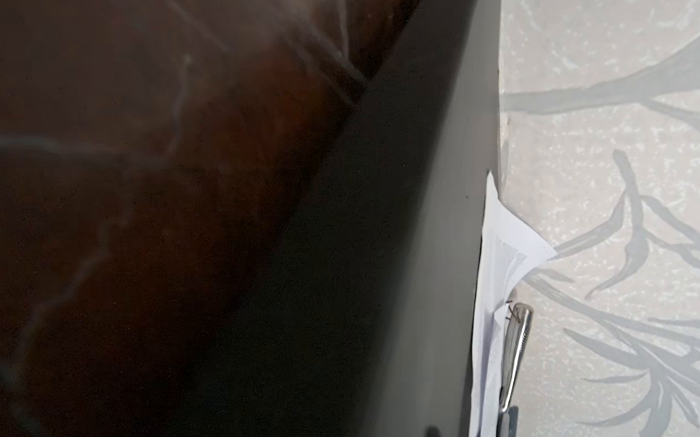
farther one between the spot at (207, 335) and the spot at (558, 317): The spot at (558, 317).
the metal clip at pixel (513, 357) range from camera: 48.1 cm.
the metal clip at pixel (513, 357) / the spot at (660, 34) distance: 38.6 cm.
